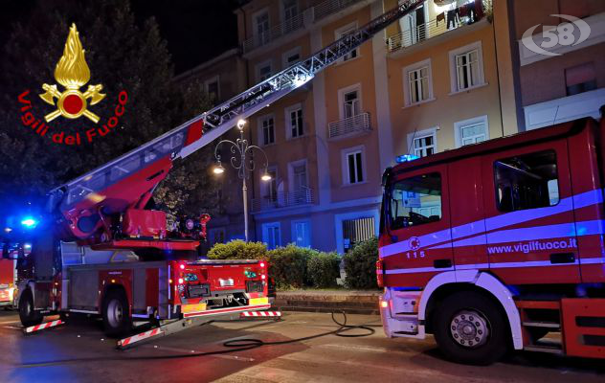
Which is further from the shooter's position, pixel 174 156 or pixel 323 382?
pixel 174 156

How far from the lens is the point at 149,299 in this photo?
947 cm

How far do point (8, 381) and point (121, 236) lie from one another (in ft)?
13.5

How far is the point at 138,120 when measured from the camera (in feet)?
59.2

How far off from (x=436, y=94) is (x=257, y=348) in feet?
54.2

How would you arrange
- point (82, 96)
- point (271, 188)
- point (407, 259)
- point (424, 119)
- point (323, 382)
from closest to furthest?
point (323, 382), point (407, 259), point (82, 96), point (424, 119), point (271, 188)

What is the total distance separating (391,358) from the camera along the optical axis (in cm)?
739

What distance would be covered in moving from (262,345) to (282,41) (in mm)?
21806

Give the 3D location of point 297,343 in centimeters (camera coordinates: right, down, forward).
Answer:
(-9, 256, 891)

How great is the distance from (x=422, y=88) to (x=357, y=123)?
343cm

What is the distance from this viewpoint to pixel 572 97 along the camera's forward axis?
17.9m

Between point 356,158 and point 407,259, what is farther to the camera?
point 356,158

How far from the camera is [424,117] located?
2253cm

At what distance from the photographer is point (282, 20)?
1117 inches

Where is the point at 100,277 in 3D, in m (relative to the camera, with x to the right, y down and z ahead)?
(-4.13, 1.75, 10.74)

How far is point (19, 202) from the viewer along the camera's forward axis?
17.5m

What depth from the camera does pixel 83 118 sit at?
57.0ft

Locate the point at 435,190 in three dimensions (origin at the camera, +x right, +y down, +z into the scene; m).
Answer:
(1.84, -0.02, 7.32)

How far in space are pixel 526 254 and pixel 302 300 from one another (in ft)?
28.9

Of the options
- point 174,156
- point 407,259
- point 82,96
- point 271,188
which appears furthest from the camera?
point 271,188

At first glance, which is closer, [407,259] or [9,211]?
[407,259]

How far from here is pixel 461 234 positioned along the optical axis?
6.91 m

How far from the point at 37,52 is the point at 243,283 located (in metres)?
11.4
